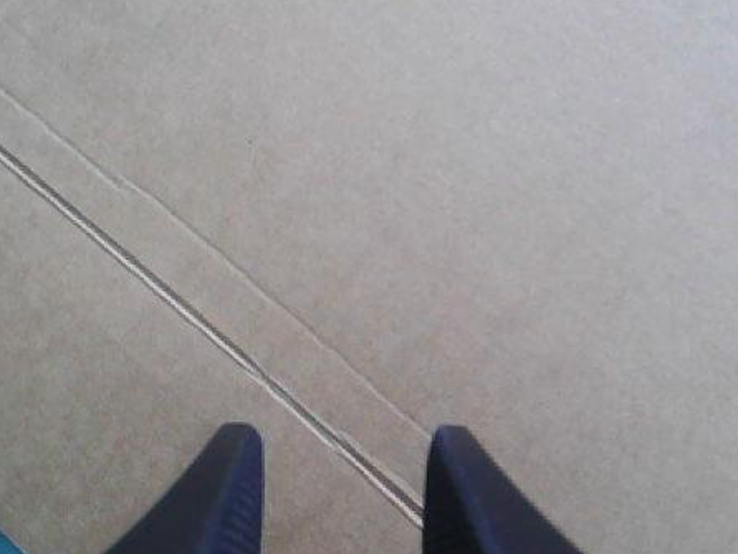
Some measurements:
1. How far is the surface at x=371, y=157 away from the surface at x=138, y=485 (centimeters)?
14.3 centimeters
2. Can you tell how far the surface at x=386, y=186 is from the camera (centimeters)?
30.5 centimeters
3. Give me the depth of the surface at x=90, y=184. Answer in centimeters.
29.4 centimeters
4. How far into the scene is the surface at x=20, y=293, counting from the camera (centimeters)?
28.5 centimeters
